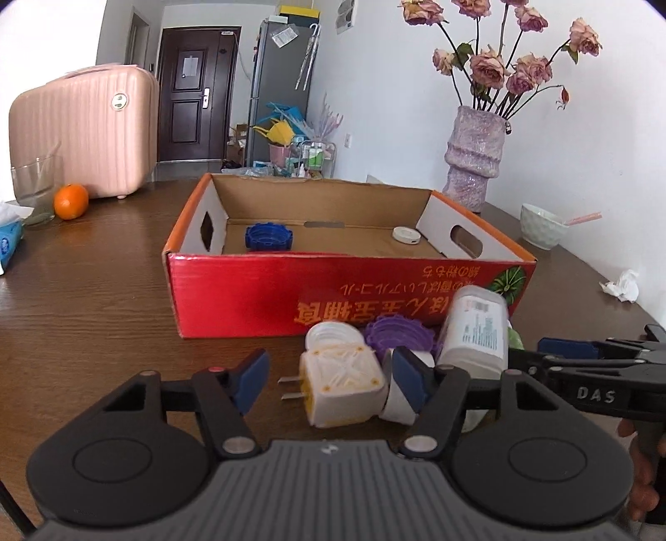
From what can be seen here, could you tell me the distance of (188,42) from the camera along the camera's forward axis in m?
3.153

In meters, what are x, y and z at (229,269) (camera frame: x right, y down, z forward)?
(-0.063, -0.006, 0.187)

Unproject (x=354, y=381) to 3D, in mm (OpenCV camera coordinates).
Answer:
(12, 56, 163)

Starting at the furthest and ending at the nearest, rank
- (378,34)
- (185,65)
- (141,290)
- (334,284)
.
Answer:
(185,65) → (378,34) → (141,290) → (334,284)

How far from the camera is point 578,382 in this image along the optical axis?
0.120m

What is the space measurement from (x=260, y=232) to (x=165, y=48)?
4.833m

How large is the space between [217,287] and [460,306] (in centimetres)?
16.0

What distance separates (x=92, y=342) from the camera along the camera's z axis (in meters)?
0.184

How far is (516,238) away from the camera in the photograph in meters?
0.565

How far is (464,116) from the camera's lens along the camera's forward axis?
1.903ft

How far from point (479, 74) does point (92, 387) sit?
65.0cm

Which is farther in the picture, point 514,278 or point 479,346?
point 514,278

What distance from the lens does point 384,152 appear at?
147.9cm

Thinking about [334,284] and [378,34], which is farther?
[378,34]

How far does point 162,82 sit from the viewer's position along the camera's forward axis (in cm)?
335.9

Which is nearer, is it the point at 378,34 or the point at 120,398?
the point at 120,398

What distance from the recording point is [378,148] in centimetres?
153.4

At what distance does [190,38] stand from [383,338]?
16.337ft

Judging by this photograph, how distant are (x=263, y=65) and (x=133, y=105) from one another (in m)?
2.702

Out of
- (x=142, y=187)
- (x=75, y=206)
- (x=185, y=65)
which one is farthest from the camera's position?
(x=185, y=65)

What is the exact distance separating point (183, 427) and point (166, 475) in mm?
123

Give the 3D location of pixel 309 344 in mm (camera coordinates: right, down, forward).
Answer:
(-15, 45, 208)

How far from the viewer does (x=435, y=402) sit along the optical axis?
78 mm
